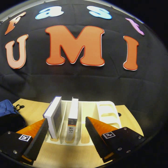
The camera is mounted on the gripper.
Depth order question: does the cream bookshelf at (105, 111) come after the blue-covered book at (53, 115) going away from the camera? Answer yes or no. yes
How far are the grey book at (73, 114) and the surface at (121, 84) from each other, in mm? 458 mm
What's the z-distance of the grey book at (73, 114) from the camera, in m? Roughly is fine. 0.22 m
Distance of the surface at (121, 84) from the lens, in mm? 527 mm
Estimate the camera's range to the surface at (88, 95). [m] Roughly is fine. 0.57 m
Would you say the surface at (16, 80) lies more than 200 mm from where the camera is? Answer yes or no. yes
